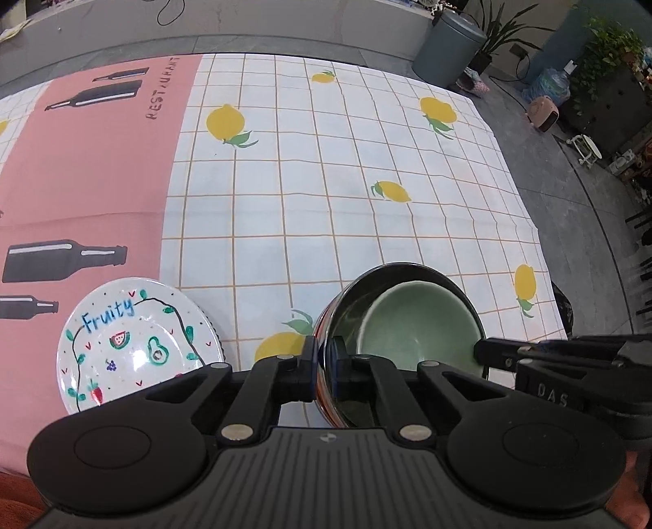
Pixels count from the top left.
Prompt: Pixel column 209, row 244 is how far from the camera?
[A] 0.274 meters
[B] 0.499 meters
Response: [A] 0.274 meters

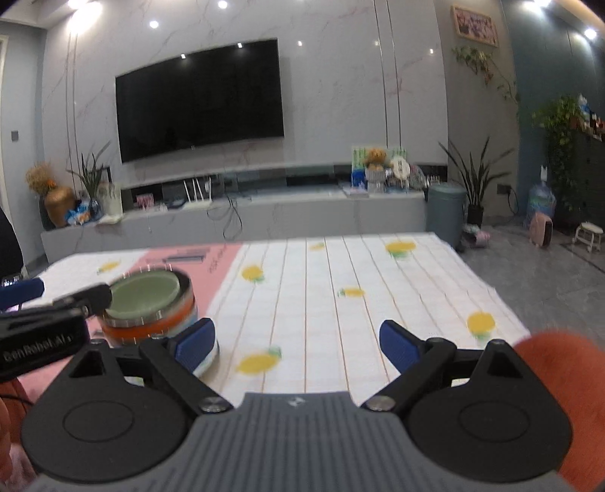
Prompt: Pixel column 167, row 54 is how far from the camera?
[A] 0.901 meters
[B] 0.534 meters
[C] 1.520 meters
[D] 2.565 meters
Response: [C] 1.520 meters

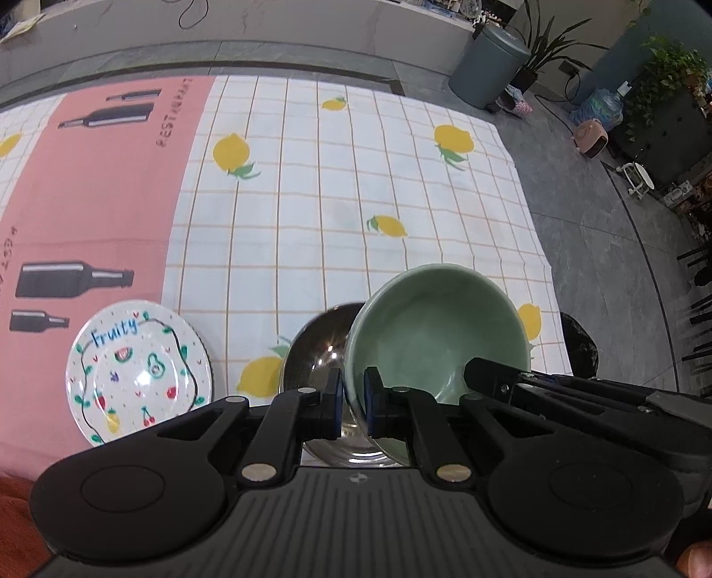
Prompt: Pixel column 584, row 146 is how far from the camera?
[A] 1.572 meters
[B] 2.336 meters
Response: [A] 1.572 meters

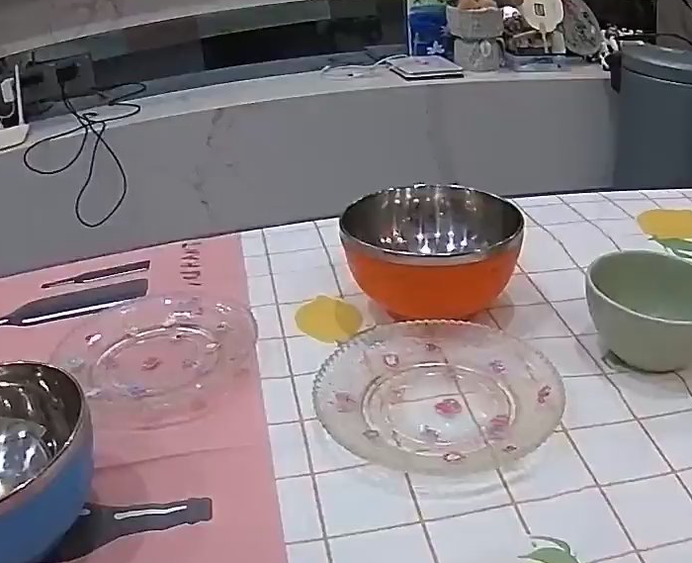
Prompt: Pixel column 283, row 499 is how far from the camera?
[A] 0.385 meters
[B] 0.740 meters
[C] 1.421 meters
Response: [A] 0.385 meters

